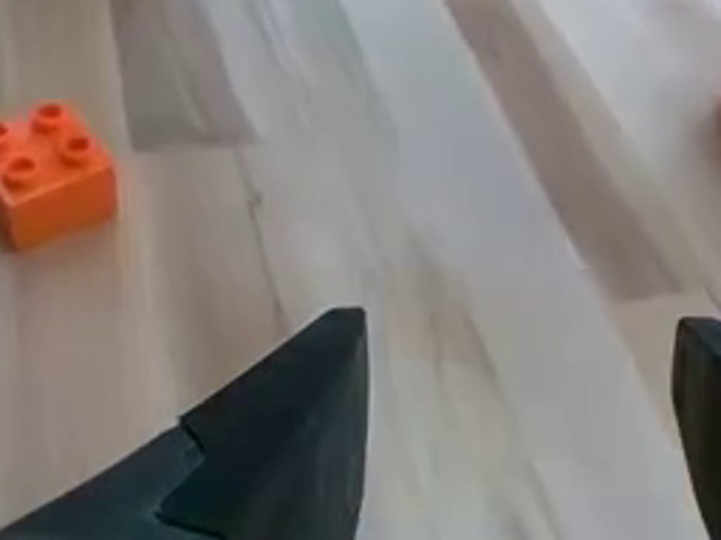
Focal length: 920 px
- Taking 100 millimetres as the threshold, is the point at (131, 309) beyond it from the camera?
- Yes.
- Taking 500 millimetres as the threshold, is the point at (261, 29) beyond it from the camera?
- No.
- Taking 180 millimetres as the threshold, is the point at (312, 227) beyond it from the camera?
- Yes.
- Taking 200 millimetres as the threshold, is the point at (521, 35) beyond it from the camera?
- Yes.
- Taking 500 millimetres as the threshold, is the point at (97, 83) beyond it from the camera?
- No.
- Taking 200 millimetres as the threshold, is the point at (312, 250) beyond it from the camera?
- Yes.
